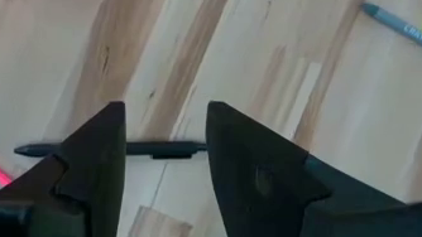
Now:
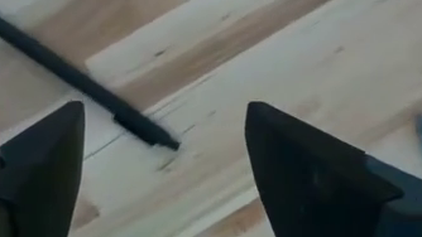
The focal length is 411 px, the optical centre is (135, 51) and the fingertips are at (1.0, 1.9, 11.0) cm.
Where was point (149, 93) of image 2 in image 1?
[164, 124]
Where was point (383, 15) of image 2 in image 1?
out of view
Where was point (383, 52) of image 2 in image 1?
out of view
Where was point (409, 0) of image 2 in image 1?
out of view
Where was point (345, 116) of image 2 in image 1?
[308, 43]
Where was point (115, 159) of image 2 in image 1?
[174, 184]
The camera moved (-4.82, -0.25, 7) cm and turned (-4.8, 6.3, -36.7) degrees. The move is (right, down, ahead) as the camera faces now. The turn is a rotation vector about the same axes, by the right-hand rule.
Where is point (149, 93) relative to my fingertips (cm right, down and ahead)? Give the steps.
Same point in image 1: (164, 124)
Lens distortion: small
With the camera's turn undone = (164, 124) rotated by (4.8, -6.3, 36.7) degrees = (83, 80)
Shift in x = 83 - 149 = -66 px
Pixels from centre = 83 - 135 = -52 px
Depth = (focal length * move right - pixels from centre * move ahead) / shift = (411 * (-4.82) - (-52) * 7) / (-66) = (-1981.02 - (-364)) / (-66) = -1617.02 / (-66) = 24.5 cm
Right of the camera = (x - centre x) * depth / focal length = (149 - 135) * 24.5 / 411 = 0.8 cm
Down from the camera = (y - centre y) * depth / focal length = (93 - 51) * 24.5 / 411 = 2.5 cm
From the fingertips = (right, down, depth) - fingertips = (0.8, 2.5, 24.5) - (1.0, 1.9, 11.0) = (-0.2, 0.6, 13.5) cm
Between the fingers? no
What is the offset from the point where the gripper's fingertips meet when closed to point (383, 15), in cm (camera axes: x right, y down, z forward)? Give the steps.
Same point in image 1: out of view, so can't triangulate
Depth: about 25.8 cm
Right of the camera = (x - centre x) * depth / focal length = (383 - 135) * 25.8 / 411 = 15.6 cm
Down from the camera = (y - centre y) * depth / focal length = (15 - 51) * 25.8 / 411 = -2.3 cm
From the fingertips = (right, down, depth) - fingertips = (15.6, -2.3, 25.8) - (1.0, 1.9, 11.0) = (14.6, -4.2, 14.8) cm
Between the fingers? no
